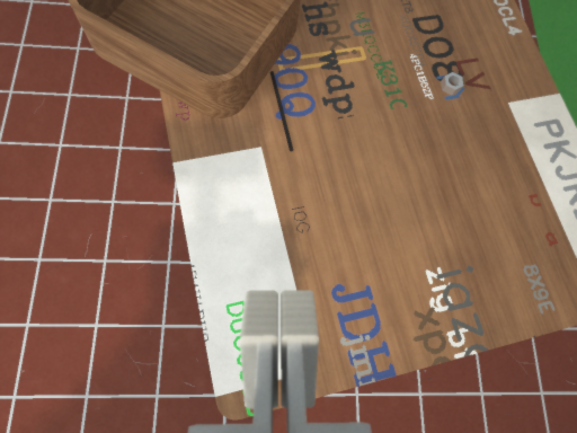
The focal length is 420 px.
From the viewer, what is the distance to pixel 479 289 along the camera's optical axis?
328 mm

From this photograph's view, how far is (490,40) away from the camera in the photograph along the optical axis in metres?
0.40

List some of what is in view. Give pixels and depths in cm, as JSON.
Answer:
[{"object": "bin", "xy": [193, 42], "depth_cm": 36.9}, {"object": "nut", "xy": [453, 79], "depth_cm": 38.1}]

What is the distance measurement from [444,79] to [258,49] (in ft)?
0.56

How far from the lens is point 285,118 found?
0.36 meters

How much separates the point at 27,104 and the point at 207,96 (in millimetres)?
149

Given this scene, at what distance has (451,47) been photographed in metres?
0.40

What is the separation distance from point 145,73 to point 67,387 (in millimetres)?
238

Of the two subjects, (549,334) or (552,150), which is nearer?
(549,334)

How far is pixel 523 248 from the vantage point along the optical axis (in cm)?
34.1

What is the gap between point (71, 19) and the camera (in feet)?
1.21

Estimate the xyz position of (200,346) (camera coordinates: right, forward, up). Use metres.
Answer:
(-0.062, 0.297, -0.091)

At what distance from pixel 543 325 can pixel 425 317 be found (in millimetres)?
93

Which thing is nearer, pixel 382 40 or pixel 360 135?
pixel 360 135

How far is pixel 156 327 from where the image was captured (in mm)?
298

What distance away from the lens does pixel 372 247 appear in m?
0.33

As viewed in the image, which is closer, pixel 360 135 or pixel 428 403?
pixel 428 403

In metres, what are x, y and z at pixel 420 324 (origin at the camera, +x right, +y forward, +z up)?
(0.098, 0.315, -0.080)
